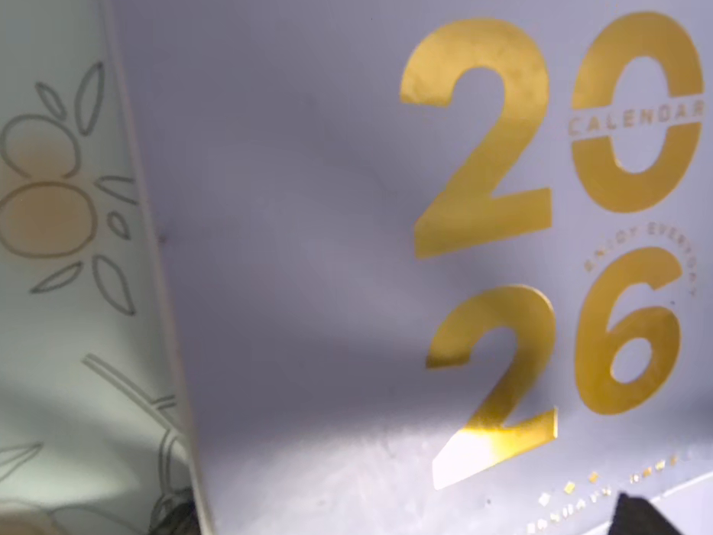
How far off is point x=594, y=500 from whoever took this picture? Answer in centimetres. Approximately 12.7 cm
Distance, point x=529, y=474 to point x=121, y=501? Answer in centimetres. Approximately 8.3 cm
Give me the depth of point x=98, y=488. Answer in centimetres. Approximately 9.7 cm
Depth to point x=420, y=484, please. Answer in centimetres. Approximately 10.9 cm
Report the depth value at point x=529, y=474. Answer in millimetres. Approximately 118 mm
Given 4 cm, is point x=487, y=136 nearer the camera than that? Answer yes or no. No
